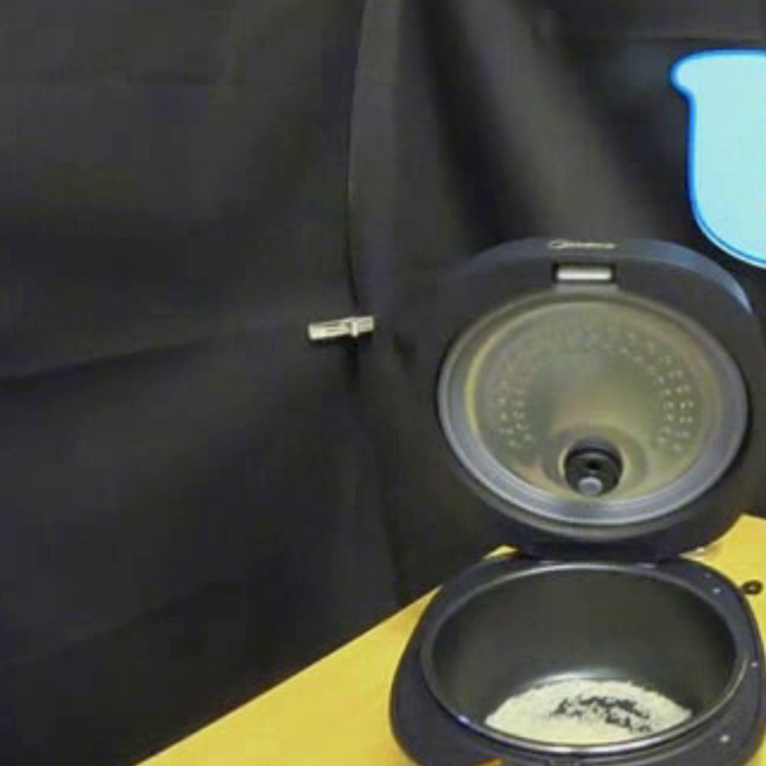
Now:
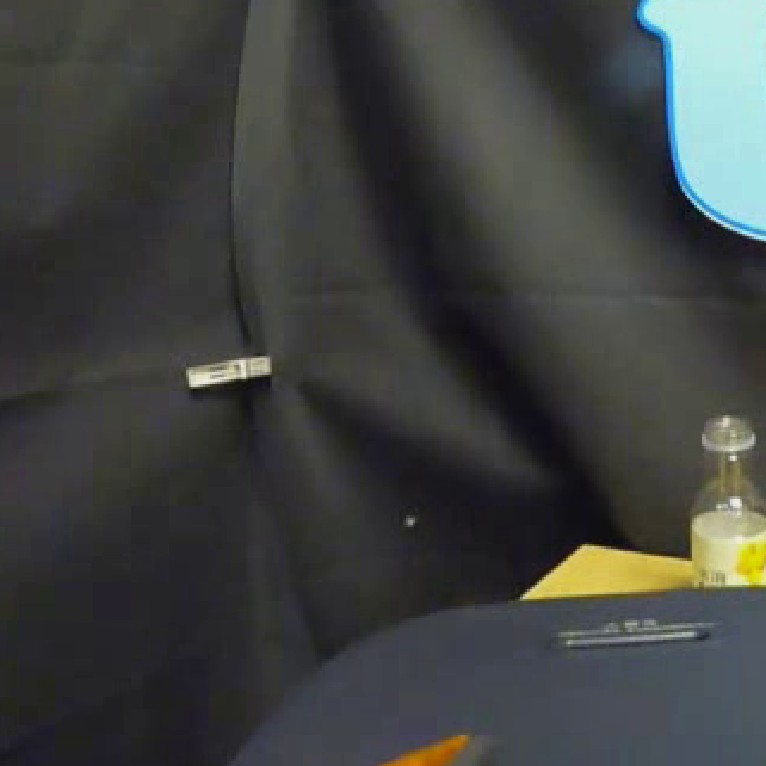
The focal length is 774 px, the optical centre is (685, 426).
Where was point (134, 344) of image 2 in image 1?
[267, 306]
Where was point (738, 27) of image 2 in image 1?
[748, 94]
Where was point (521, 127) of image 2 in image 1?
[579, 158]
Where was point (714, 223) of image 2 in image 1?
[717, 247]
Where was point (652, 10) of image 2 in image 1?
[683, 74]
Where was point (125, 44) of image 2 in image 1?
[256, 67]
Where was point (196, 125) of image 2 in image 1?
[317, 134]
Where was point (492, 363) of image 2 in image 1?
hidden
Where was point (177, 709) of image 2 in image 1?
[273, 589]
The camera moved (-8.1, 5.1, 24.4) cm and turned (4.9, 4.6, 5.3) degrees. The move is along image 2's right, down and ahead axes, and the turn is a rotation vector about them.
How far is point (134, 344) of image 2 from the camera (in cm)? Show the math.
Same point in image 1: (267, 306)
Lens distortion: too large to triangulate
Estimated depth ≈ 65.0 cm
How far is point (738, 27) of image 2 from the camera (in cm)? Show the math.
Same point in image 1: (748, 94)
Lens distortion: too large to triangulate
Estimated depth ≈ 65.0 cm
